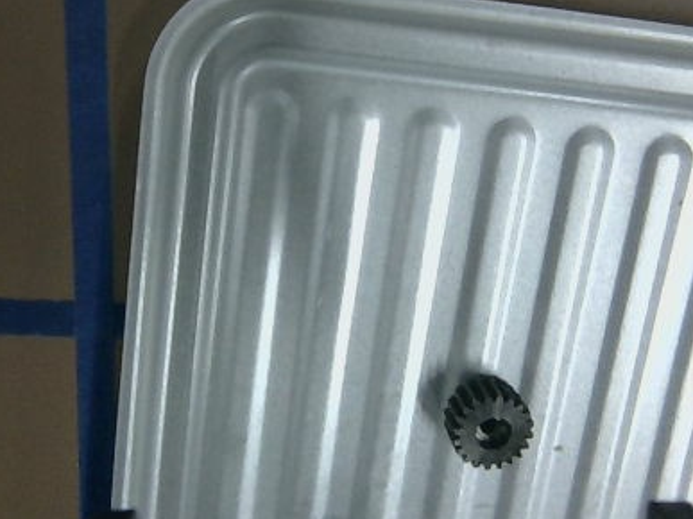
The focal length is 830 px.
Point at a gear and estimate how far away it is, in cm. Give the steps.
Pixel: (487, 414)
Opposite edges: (468, 381), (509, 462)
Size in the image = √((509 - 468)² + (462 - 381)²) = 91 px
Real size ≈ 2.3 cm
Distance = focal length · real size / size in the image = 830 · 2.3 / 91 = 21.0 cm
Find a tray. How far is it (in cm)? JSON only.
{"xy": [403, 194], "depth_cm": 21.1}
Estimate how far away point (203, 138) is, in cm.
20.5
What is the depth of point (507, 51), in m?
0.204
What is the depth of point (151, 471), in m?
0.224
